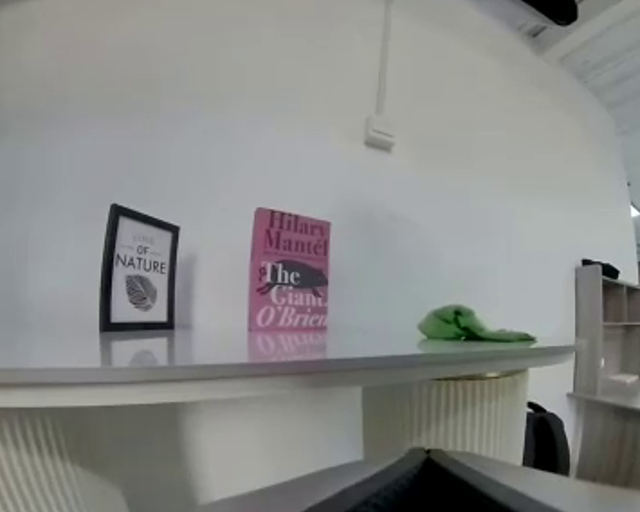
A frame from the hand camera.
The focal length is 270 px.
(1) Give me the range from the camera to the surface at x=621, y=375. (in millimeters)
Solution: Depth: 789 mm.
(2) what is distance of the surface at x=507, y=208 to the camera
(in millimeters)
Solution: Approximately 866 mm.
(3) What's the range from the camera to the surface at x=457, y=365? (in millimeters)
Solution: It's 200 mm away.
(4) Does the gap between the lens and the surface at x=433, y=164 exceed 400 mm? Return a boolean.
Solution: true
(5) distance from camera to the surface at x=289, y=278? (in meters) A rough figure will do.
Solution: About 0.57 m from the camera.
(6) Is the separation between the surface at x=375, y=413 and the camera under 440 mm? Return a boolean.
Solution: true
